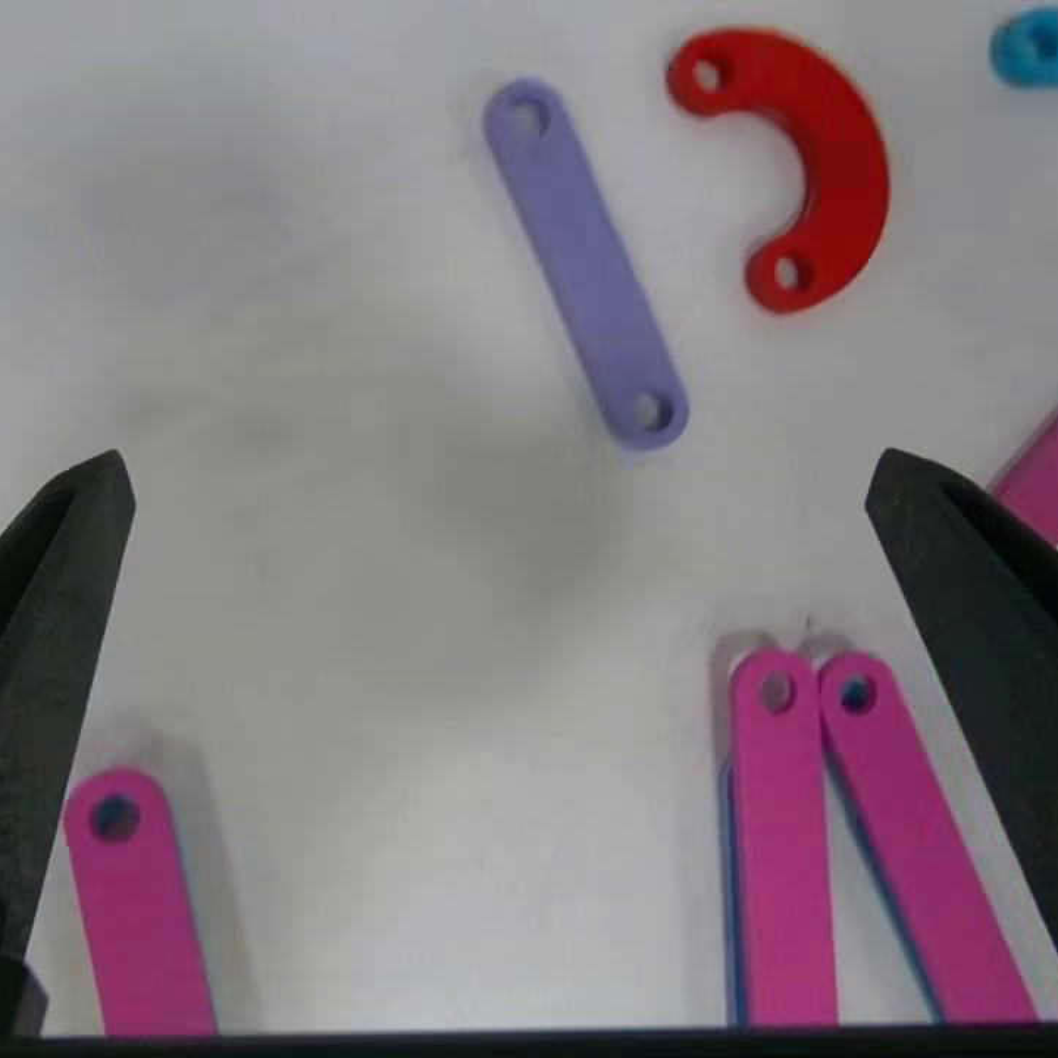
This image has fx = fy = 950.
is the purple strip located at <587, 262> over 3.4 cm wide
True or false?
false
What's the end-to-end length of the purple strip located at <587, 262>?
Roughly 8.8 cm.
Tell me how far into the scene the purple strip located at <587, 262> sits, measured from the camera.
Estimated at 21.2 cm.
